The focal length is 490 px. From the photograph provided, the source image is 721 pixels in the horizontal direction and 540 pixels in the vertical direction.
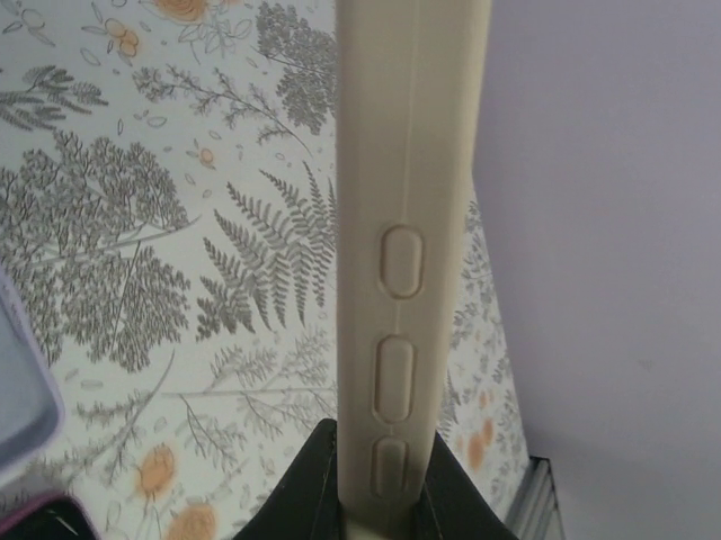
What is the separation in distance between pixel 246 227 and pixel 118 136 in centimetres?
8.4

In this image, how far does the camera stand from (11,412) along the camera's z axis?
0.602 ft

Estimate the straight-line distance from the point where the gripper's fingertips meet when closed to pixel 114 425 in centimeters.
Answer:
16.6

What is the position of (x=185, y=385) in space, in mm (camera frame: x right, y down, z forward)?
(-87, 58, 244)

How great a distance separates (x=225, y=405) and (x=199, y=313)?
52 mm

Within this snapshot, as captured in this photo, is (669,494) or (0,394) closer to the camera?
(0,394)

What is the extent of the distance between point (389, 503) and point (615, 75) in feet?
1.958

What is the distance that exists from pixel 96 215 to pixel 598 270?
22.19 inches

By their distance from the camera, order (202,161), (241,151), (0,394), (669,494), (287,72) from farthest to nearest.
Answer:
(669,494), (287,72), (241,151), (202,161), (0,394)

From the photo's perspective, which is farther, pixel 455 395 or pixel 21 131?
pixel 455 395

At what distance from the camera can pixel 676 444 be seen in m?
0.610

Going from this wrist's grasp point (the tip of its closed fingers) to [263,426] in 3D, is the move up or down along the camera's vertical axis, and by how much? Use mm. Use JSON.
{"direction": "down", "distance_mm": 57}

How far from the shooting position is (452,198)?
4.3cm

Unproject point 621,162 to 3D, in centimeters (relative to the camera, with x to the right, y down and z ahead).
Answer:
(30.0, -12.4, 55.2)

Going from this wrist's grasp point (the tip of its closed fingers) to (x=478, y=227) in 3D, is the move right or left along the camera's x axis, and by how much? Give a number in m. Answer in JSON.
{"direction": "right", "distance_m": 0.139}

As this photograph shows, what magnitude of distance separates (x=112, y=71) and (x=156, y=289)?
0.343 ft

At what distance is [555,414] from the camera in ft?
2.239

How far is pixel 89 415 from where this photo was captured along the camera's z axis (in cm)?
20.6

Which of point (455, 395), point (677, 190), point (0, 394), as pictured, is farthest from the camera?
point (677, 190)

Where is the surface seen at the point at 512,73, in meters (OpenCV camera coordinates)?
(0.184, -0.238, 0.585)

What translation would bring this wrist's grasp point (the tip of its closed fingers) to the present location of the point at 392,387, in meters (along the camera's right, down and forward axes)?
(0.000, -0.021, -0.042)

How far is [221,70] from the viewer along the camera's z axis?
283 millimetres

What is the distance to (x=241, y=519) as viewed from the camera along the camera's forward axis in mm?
264

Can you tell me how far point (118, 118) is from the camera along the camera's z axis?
0.752 ft

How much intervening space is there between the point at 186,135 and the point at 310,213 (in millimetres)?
101

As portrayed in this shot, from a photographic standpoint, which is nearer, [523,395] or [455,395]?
[455,395]

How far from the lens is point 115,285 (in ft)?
0.722
